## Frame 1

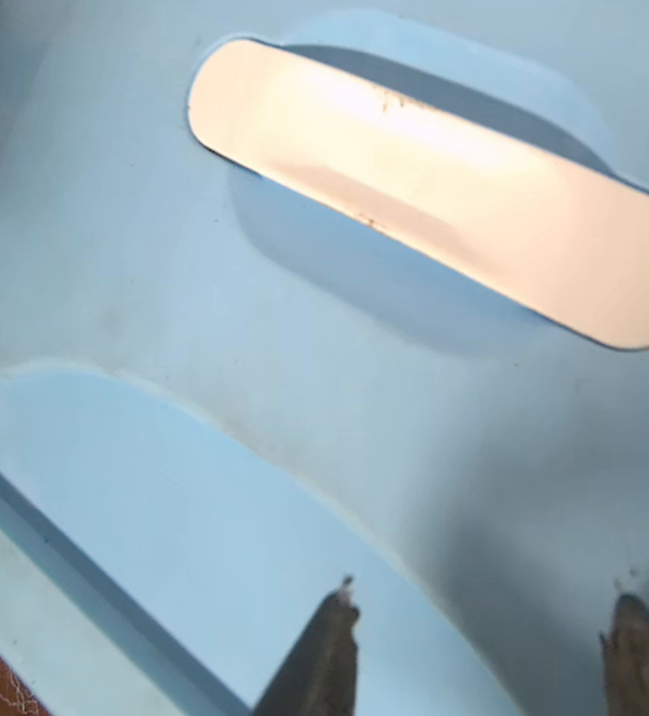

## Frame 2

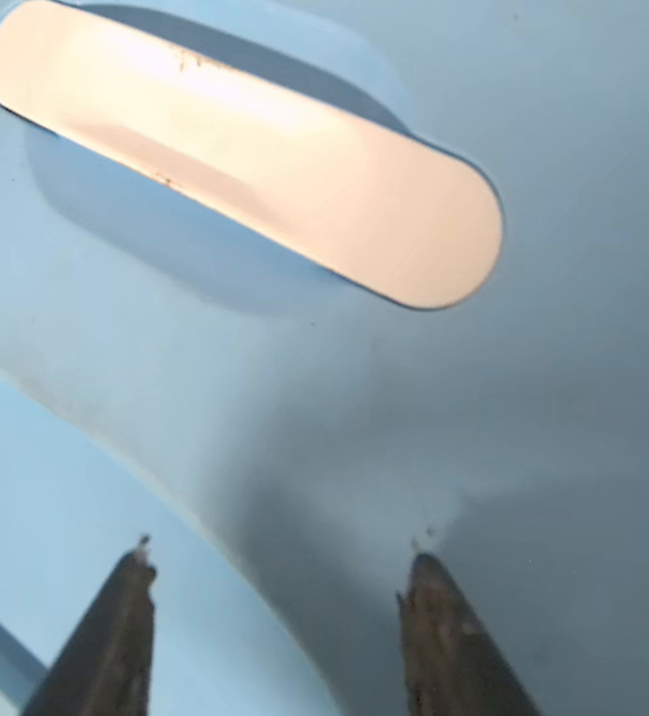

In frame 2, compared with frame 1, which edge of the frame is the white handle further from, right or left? right
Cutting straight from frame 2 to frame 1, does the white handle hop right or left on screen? right
